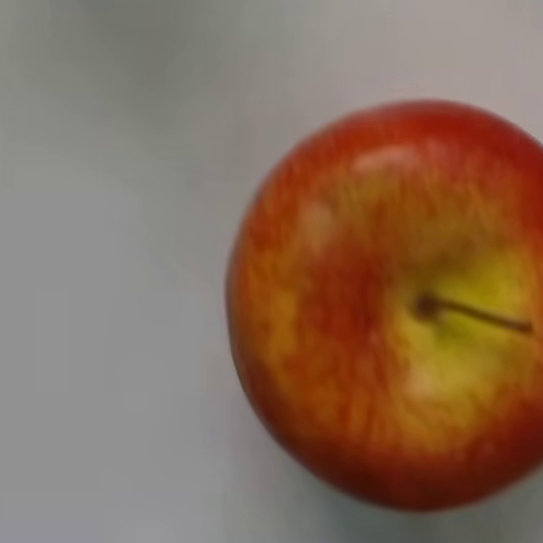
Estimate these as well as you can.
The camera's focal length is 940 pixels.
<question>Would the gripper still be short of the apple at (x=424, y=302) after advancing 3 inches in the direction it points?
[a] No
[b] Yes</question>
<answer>[a]</answer>
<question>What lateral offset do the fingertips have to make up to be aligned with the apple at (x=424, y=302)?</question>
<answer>right 0.7 inches</answer>
